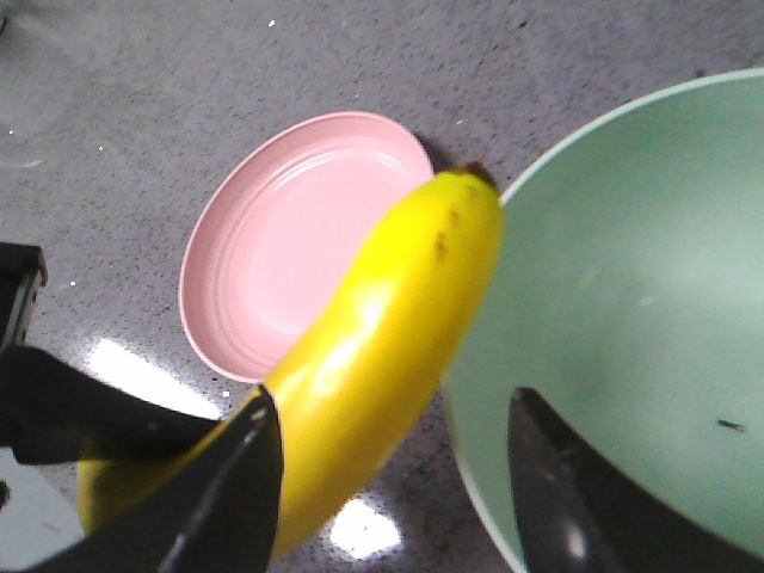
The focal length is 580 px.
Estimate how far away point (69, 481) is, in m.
0.416
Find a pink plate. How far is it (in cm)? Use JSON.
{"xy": [279, 232], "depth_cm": 42.6}
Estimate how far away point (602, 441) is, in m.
0.245
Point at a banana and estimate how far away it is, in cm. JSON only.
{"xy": [351, 388], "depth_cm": 16.0}
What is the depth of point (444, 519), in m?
0.282
